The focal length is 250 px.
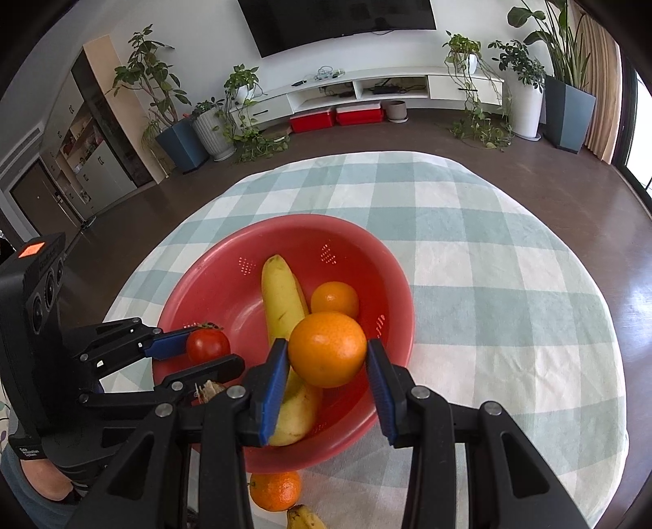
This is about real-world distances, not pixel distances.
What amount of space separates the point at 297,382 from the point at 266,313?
75 mm

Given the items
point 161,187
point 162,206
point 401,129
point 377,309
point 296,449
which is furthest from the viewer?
point 161,187

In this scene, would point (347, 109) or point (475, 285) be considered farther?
point (347, 109)

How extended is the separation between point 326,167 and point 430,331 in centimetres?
29.5

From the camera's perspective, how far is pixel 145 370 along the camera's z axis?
0.217 meters

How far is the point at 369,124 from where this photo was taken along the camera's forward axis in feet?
5.251

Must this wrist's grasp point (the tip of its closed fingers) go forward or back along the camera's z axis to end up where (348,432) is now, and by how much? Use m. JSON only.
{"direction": "back", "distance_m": 0.026}

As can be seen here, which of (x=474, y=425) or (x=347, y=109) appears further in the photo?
(x=347, y=109)

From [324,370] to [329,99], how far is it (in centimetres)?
202.9

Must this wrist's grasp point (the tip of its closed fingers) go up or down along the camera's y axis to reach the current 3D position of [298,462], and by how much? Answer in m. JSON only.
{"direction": "down", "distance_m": 0.051}

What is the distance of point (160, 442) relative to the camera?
1.90 inches

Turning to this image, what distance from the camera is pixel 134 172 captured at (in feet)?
7.323

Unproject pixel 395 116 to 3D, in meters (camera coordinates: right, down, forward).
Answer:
(0.501, -1.219, 1.493)

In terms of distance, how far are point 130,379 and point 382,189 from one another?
39.2cm

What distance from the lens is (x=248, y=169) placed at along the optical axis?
1.621 m

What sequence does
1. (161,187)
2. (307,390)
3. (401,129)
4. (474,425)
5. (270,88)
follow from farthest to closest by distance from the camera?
(161,187), (270,88), (401,129), (307,390), (474,425)

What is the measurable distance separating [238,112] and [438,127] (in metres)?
1.509

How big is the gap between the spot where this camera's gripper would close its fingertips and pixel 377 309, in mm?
50

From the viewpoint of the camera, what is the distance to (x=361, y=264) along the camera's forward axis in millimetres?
178

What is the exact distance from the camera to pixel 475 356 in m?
0.155

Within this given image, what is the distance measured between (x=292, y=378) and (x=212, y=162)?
2471 mm

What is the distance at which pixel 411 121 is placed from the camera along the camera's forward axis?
4.900 ft

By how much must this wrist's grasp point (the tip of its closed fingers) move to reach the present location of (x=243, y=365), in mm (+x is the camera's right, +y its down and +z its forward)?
(-55, 17, 20)

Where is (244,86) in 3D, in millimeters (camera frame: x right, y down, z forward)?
(-643, -1527, 1423)

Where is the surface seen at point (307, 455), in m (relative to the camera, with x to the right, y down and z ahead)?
(-0.009, 0.084, 0.100)

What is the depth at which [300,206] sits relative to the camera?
1.023ft

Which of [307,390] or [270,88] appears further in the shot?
[270,88]
